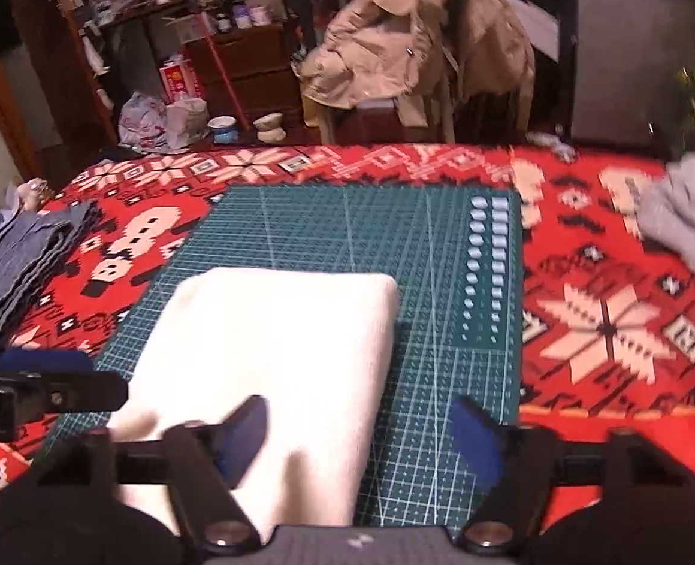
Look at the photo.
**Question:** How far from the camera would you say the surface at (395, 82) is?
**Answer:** around 960 mm

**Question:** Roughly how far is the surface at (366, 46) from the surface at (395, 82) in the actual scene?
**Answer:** around 135 mm

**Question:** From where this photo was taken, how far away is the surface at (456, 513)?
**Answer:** around 189 mm

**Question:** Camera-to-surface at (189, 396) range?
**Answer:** around 207 mm

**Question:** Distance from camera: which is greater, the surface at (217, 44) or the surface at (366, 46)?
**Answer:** the surface at (217, 44)

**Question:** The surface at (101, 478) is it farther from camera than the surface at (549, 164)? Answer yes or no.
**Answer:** no

